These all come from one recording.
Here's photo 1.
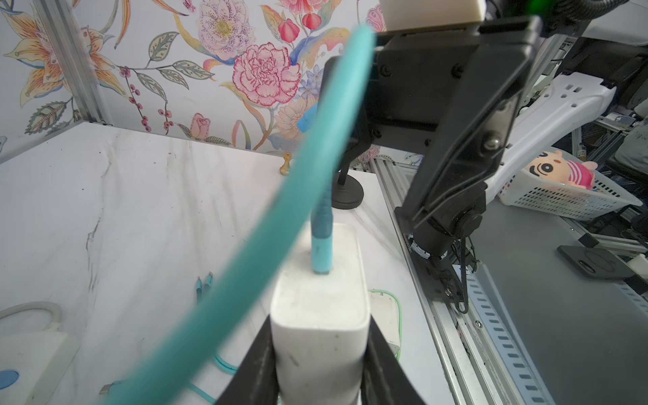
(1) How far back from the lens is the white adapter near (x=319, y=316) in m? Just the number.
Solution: 0.065
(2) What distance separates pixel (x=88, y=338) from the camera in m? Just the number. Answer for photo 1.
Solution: 0.236
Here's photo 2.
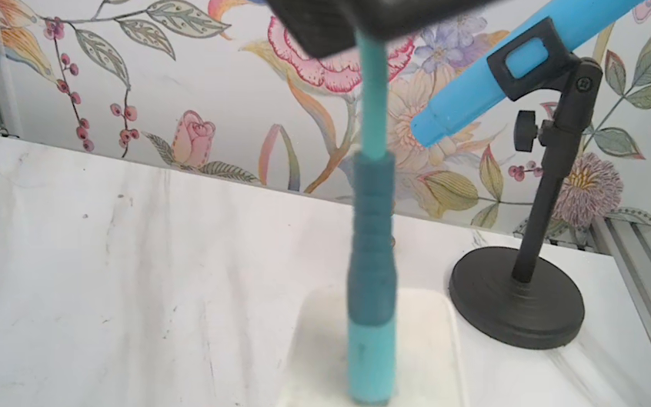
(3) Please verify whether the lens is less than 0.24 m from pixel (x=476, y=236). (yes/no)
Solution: no
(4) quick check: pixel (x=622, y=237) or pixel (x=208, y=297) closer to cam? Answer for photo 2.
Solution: pixel (x=208, y=297)
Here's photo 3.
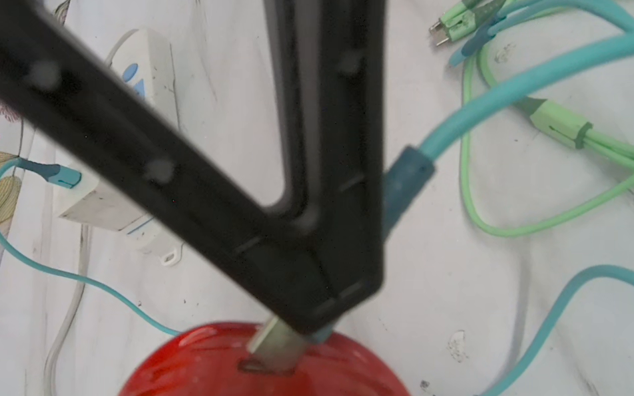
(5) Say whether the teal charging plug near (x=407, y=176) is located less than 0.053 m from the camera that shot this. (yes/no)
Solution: no
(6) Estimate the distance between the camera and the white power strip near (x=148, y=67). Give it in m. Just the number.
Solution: 0.365
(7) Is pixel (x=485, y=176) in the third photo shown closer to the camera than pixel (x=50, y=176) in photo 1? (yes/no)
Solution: yes
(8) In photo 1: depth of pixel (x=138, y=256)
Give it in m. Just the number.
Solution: 0.311
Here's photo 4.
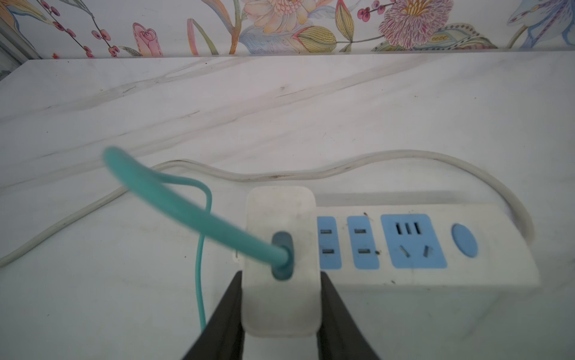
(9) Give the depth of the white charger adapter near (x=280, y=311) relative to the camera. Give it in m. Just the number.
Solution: 0.073
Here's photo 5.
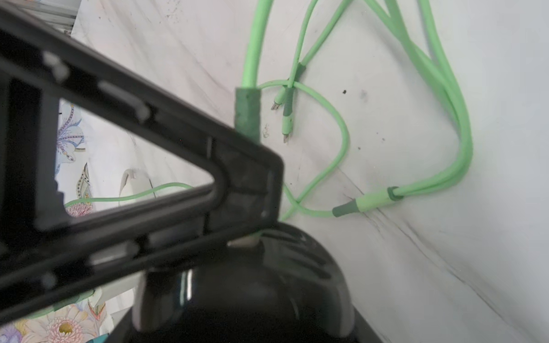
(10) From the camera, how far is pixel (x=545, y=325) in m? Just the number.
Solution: 0.144
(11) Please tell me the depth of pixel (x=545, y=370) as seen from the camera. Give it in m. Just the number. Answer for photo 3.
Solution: 0.197
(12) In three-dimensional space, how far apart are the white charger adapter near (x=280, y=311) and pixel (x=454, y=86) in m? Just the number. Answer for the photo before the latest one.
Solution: 0.323
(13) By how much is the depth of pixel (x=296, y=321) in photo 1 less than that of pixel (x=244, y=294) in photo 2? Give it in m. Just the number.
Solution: 0.346
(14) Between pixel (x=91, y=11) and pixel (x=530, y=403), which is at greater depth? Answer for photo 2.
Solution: pixel (x=91, y=11)
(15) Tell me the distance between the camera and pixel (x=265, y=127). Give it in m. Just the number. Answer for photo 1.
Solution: 0.616
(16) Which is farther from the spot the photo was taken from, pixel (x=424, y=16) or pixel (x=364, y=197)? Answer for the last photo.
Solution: pixel (x=364, y=197)
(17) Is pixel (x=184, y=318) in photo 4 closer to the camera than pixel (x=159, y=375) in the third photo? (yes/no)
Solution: no
